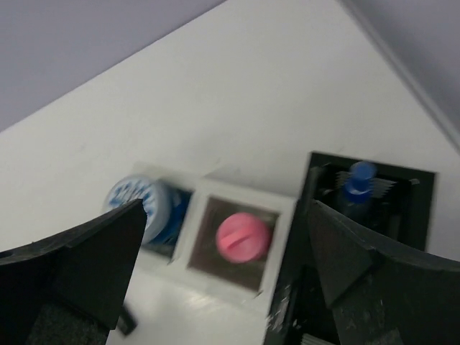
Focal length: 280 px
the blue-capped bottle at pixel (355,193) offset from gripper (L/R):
11.0cm to the right
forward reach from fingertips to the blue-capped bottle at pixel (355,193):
6.3cm
